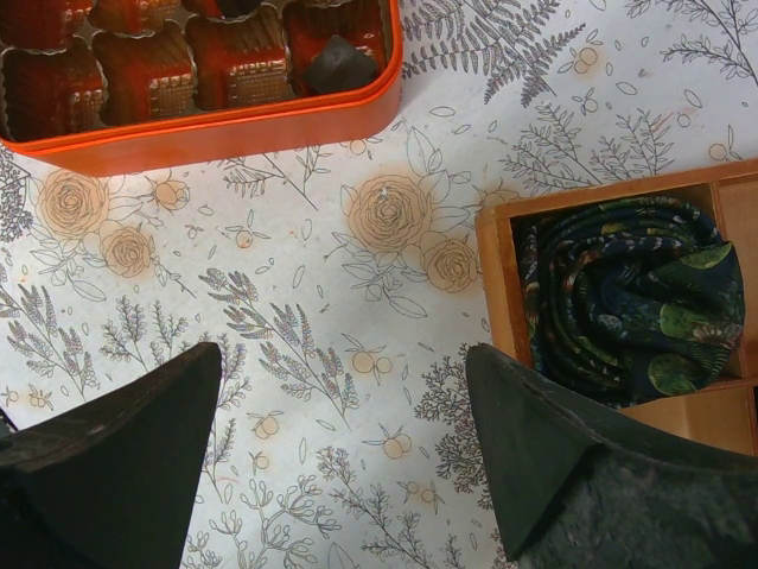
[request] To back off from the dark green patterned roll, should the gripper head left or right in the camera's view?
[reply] left
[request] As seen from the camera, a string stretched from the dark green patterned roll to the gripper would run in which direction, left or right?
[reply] left
